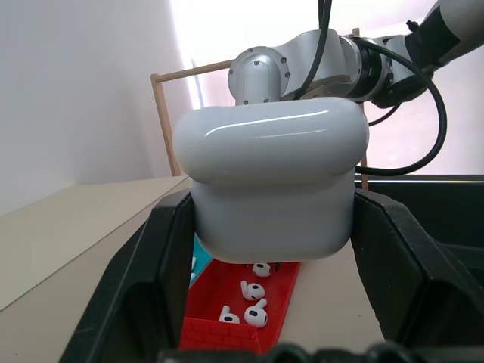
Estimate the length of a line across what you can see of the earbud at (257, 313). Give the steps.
Physical size: about 1.7 cm
Opposite edges: (244, 313), (266, 313)
Size in pixels = 266 - 244 = 22 px
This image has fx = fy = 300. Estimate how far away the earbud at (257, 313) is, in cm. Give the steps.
Distance from the camera = focal length * physical size / size in pixels = 300 * 1.7 / 22 = 23.2 cm
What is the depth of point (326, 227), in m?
0.09
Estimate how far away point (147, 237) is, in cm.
7.0
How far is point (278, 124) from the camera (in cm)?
7.5
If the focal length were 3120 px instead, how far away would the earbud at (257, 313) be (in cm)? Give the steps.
Distance from the camera = focal length * physical size / size in pixels = 3120 * 1.7 / 22 = 241.1 cm
